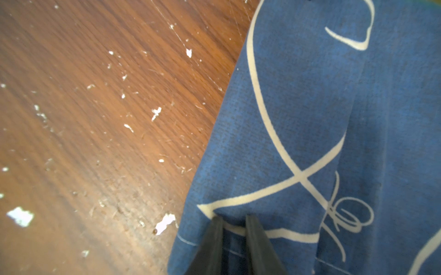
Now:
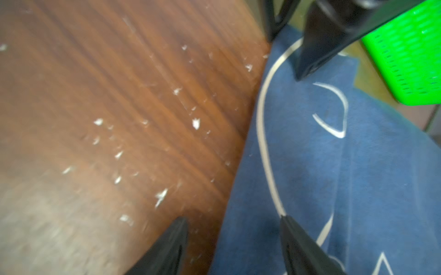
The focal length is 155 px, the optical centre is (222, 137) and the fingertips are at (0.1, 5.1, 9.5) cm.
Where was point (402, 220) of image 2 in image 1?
out of view
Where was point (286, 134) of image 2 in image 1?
[285, 51]
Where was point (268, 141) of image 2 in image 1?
[258, 54]
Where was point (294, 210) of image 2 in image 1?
[289, 129]
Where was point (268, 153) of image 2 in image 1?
[256, 65]
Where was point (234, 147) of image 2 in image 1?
[228, 74]
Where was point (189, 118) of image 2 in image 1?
[183, 48]
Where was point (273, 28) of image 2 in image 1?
out of view
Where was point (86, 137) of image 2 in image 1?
[102, 63]
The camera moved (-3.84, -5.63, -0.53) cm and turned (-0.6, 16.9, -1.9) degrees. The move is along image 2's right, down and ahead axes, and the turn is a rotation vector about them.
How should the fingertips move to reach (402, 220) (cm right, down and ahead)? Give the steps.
In image 1: out of view, so can't triangulate
Depth by eye ≈ 16.4 cm
Right of the camera ≈ 19.2 cm
Down from the camera ≈ 8.2 cm
Offset = (right, down, depth) - fingertips = (19.2, 8.2, 16.4) - (0.1, 5.1, 9.5) = (19.1, 3.1, 6.9) cm
Is that point where the fingertips would close? no
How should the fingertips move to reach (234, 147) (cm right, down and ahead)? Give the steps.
In image 1: (228, 74)
Lens distortion: small
With the camera's turn undone = (228, 74) rotated by (0.6, -16.9, 1.9) degrees = (184, 70)
Parallax in y = 70 - 147 = -77 px
Pixels from centre = 70 - 137 = -67 px
Depth = (focal length * move down - pixels from centre * move ahead) / parallax = (155 * (-5.63) - (-67) * (-0.53)) / (-77) = (-872.65 - 35.51) / (-77) = -908.16 / (-77) = 11.8 cm
Right of the camera = (x - centre x) * depth / focal length = (234 - 222) * 11.8 / 155 = 0.9 cm
Down from the camera = (y - centre y) * depth / focal length = (147 - 137) * 11.8 / 155 = 0.8 cm
Offset = (right, down, depth) - fingertips = (0.9, 0.8, 11.8) - (0.1, 5.1, 9.5) = (0.8, -4.3, 2.3) cm
Is that point where the fingertips would close? no
